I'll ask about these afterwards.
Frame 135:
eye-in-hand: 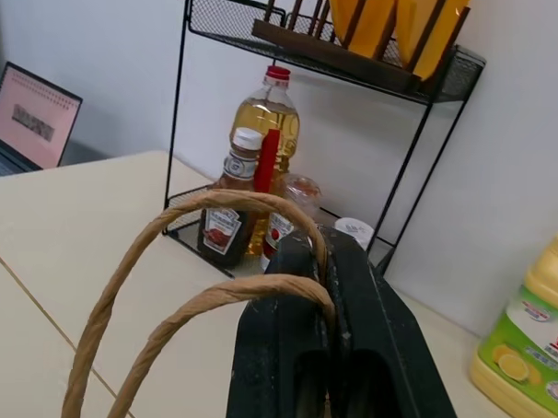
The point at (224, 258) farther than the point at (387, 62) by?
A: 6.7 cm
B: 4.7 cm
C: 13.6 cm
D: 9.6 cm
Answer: C
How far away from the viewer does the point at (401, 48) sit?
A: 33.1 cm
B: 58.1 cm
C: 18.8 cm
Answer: A
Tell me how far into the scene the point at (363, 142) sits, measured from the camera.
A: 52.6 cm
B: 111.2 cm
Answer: A
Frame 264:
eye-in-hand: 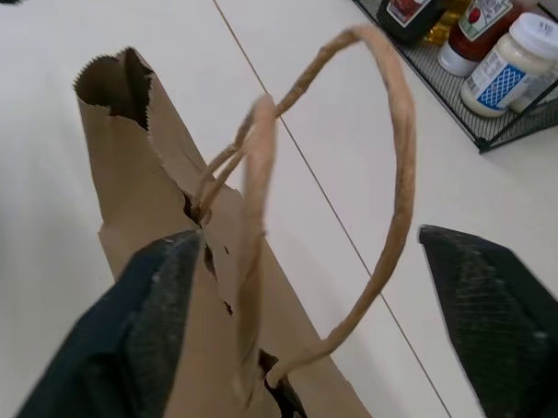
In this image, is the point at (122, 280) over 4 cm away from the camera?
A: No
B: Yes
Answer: B
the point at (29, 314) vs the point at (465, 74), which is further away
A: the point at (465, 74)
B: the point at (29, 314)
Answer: A
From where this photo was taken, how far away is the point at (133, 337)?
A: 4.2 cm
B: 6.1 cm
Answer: B
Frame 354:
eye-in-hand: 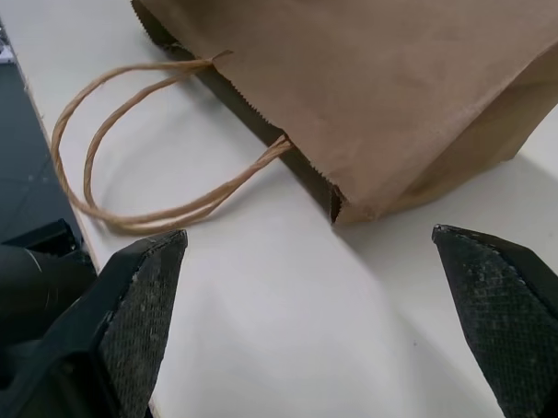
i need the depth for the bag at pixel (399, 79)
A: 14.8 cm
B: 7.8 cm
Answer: A
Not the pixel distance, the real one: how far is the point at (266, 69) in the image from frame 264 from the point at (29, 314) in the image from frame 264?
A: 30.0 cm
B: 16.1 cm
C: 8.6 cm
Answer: A
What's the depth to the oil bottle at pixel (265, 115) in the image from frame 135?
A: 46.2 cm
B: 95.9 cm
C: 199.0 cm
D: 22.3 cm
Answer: A
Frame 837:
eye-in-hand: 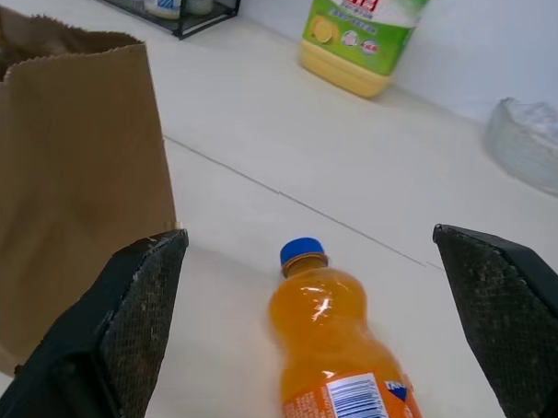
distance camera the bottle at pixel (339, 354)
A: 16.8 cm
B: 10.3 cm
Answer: A
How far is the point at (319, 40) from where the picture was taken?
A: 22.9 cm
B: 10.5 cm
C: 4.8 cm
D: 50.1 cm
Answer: D
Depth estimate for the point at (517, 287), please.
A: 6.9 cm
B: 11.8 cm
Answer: A
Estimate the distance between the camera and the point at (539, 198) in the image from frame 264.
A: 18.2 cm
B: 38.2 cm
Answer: B
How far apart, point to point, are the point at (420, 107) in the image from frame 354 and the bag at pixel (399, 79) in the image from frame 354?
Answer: 1.8 cm
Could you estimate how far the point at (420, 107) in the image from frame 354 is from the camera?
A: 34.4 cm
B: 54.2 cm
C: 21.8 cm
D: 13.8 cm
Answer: D
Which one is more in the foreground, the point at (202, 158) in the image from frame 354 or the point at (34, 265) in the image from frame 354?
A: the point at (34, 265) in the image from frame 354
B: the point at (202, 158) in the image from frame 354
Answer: B
